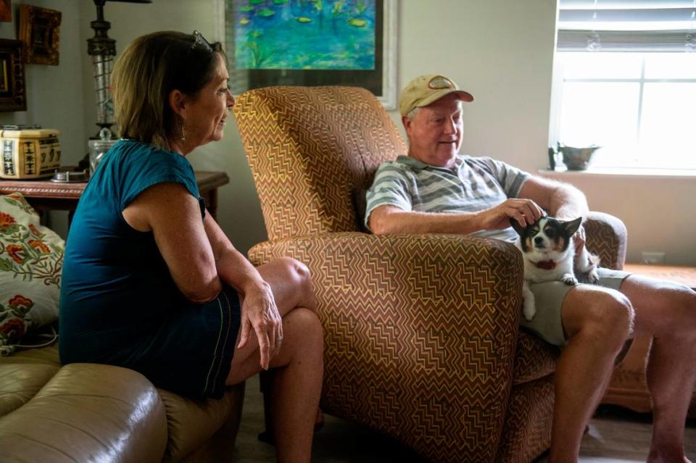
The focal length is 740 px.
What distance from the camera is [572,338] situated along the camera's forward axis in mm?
1763

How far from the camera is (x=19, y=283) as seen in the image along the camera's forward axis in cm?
173

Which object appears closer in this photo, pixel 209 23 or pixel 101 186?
pixel 101 186

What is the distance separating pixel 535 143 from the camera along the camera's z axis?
292 cm

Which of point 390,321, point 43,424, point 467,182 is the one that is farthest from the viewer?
point 467,182

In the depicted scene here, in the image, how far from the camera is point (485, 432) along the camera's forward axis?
1.72 meters

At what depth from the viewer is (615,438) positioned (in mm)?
2189

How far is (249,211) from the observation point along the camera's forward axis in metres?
3.11

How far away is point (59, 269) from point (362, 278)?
2.50ft

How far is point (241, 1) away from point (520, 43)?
111 cm

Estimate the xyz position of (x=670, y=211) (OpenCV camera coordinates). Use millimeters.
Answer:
(1264, -79, 2877)

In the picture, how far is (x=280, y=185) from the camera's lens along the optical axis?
6.88 feet

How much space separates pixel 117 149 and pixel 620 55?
230 centimetres

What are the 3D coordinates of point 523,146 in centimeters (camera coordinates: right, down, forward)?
(70, -34, 293)

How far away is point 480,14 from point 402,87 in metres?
0.40

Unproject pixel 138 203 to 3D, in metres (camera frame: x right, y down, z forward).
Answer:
(-0.40, -0.05, 1.40)

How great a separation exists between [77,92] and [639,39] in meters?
2.28

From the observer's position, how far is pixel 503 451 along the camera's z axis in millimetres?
1805

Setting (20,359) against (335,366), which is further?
(335,366)

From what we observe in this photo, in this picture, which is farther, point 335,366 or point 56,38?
point 56,38

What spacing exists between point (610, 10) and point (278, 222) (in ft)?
5.53

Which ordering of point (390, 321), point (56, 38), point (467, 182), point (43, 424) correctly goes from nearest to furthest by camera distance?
point (43, 424) → point (390, 321) → point (467, 182) → point (56, 38)

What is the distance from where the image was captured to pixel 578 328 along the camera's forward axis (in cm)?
175
